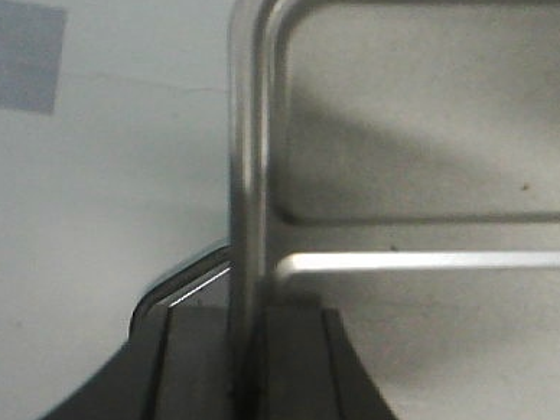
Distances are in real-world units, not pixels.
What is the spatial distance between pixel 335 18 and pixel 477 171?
0.156ft

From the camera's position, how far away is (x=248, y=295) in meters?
0.12

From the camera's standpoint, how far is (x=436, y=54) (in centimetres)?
15.2

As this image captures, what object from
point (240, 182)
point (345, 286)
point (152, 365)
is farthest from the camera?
point (345, 286)

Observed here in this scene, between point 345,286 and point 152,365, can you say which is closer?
point 152,365

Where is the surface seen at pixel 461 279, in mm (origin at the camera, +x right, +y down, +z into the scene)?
(41, 16, 166)

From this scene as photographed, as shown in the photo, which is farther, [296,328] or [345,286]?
[345,286]

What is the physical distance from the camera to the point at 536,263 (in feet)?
0.55

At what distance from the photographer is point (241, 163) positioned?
124mm

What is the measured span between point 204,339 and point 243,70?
0.05 metres

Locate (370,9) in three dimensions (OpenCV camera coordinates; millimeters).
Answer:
(18, -41, 146)

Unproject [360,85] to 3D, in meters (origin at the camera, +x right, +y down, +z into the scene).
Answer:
(0.017, -0.026, 0.150)

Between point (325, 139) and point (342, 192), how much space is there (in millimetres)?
13

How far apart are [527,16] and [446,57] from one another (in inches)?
0.70

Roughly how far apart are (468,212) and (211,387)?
0.294ft

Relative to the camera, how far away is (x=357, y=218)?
15.9 centimetres

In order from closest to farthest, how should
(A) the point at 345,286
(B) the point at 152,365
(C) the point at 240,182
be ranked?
(B) the point at 152,365
(C) the point at 240,182
(A) the point at 345,286

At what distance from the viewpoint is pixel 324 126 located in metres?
0.15

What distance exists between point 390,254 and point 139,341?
2.90 inches

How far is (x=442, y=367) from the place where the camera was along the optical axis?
0.555 feet

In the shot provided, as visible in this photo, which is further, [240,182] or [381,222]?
[381,222]

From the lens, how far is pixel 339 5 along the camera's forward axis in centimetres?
14.4

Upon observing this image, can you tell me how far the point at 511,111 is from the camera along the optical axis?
16.0 centimetres
